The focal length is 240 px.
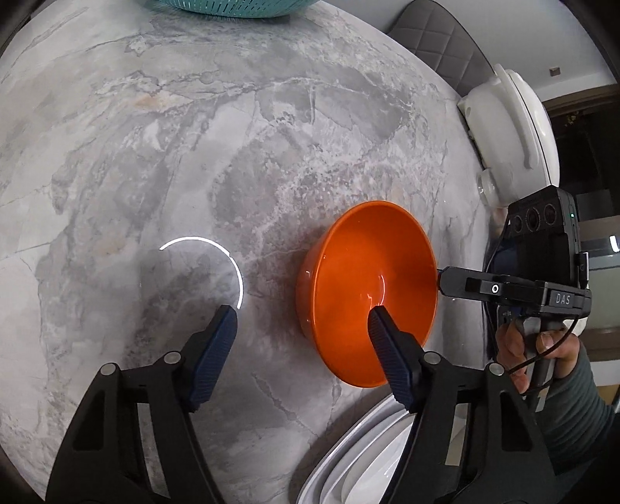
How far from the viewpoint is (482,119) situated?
1.082 ft

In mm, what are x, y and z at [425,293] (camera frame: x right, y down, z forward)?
(89, 32, 159)

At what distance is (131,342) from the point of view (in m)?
0.104

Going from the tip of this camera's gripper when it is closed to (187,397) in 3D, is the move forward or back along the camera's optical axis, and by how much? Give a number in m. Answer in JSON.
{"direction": "back", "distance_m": 0.073}

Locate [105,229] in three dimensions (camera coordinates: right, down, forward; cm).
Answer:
(-11.6, -1.2, 10.2)

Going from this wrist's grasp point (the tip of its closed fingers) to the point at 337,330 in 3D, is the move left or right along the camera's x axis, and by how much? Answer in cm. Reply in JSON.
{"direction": "right", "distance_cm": 2.3}

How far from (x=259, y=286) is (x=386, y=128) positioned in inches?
8.24

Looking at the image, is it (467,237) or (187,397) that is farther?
(467,237)

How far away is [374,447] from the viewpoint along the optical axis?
0.166 metres

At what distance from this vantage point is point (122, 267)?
0.349 ft

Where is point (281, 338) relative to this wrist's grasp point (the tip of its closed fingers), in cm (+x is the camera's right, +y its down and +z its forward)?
(-1.5, 2.3, 1.9)

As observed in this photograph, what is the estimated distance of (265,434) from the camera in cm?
13.5

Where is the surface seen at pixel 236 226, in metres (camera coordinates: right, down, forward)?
(-0.042, -0.015, 0.142)

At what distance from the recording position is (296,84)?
0.172 m

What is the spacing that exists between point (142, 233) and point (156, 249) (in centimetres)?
1.3

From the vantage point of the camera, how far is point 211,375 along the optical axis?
7.7 cm

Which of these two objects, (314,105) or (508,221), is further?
(508,221)

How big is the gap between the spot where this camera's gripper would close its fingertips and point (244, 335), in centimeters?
4.2

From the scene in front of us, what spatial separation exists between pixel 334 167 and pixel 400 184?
83mm

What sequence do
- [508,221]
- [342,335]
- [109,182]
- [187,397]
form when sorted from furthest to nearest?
[508,221]
[342,335]
[109,182]
[187,397]

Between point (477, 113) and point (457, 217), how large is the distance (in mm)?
285

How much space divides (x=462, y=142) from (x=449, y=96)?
12.9cm

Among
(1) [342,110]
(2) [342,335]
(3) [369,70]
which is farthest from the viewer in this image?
(3) [369,70]

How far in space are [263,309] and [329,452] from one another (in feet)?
0.421

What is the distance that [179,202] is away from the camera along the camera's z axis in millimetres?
126

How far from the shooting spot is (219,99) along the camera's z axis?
0.458ft

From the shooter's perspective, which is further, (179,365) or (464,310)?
(464,310)
